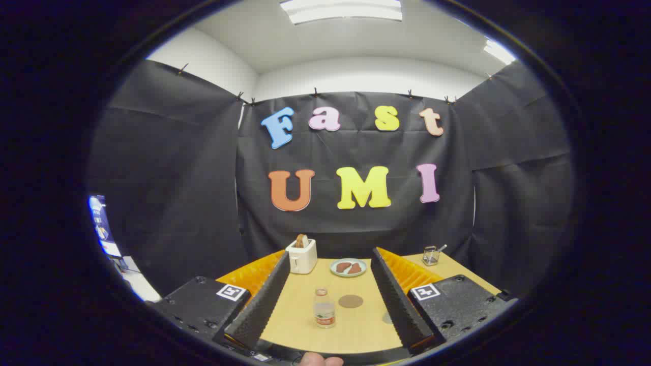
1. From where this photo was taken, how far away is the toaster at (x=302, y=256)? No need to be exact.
73 centimetres.
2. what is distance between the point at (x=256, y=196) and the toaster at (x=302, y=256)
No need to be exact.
62 centimetres.
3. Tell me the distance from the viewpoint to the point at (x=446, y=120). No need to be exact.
98 centimetres.
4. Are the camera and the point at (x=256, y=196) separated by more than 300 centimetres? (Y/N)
N.
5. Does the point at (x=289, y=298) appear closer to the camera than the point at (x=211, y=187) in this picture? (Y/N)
Y.
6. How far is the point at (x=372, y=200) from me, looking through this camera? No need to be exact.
103 centimetres.
